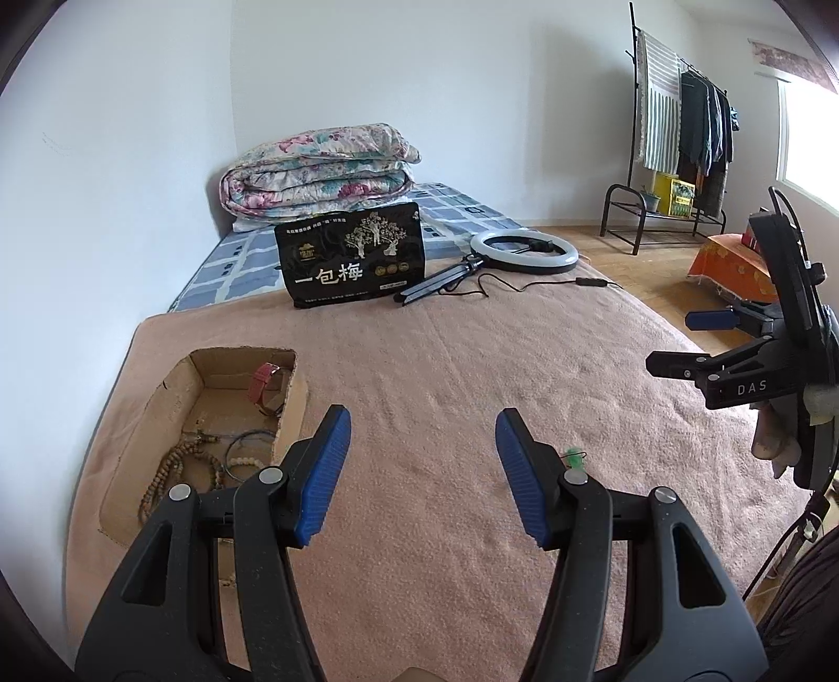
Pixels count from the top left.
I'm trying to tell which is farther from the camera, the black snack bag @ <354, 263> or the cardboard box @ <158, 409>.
My answer is the black snack bag.
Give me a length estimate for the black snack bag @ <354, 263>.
close to 24.1 centimetres
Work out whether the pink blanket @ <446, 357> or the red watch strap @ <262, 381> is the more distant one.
The more distant is the pink blanket.
